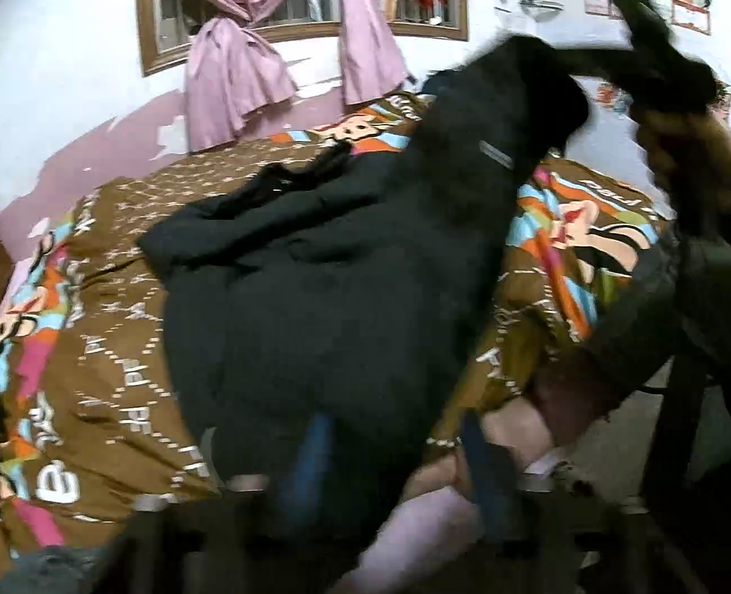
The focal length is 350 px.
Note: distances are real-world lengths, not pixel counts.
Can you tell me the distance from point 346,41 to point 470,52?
0.893m

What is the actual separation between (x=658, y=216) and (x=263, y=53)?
1526 millimetres

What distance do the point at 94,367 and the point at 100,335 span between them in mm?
54

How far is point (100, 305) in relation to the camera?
0.404m

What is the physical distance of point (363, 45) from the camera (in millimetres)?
1302

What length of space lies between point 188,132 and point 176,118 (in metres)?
0.092

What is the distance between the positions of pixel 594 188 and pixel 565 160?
0.256 metres

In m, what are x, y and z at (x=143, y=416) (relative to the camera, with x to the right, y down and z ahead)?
(-0.205, 0.102, 0.251)

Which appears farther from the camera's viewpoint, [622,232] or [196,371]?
[622,232]

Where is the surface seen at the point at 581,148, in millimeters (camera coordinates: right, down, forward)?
(1575, -1160, 2017)

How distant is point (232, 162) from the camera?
1.003 meters

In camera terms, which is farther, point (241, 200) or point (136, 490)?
point (241, 200)

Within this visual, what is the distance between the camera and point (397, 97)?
4.652ft

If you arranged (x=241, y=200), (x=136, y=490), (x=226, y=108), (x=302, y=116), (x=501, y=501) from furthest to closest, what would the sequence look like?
1. (x=302, y=116)
2. (x=226, y=108)
3. (x=241, y=200)
4. (x=136, y=490)
5. (x=501, y=501)

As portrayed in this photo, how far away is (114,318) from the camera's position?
367mm

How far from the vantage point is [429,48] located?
1.535 meters

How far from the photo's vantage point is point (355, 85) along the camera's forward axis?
141.5 centimetres

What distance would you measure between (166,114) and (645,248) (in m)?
1.608

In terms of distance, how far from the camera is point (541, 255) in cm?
44.3

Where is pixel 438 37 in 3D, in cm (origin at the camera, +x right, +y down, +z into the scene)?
(38.3, -150.9, 152.3)

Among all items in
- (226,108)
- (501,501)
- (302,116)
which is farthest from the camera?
(302,116)

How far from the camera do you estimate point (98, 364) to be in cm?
30.0
